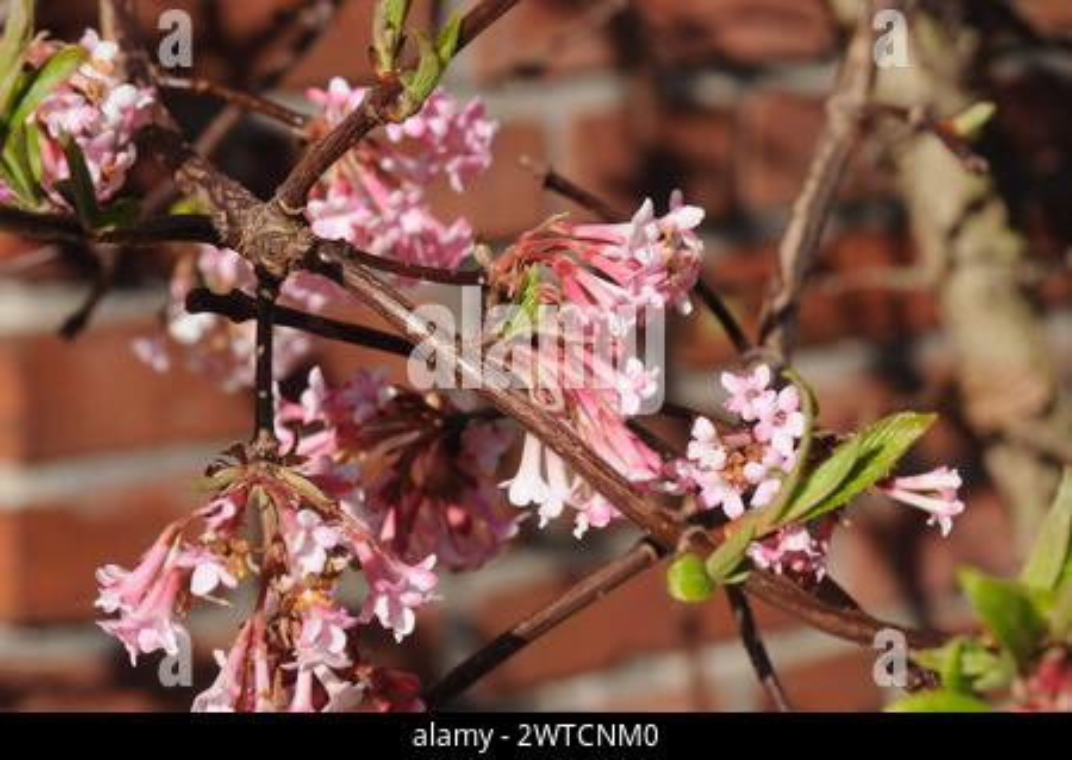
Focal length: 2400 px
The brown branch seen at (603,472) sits 45.7 cm from the camera.
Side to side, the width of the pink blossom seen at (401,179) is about 4.5 cm.
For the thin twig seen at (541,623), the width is 0.5 cm.
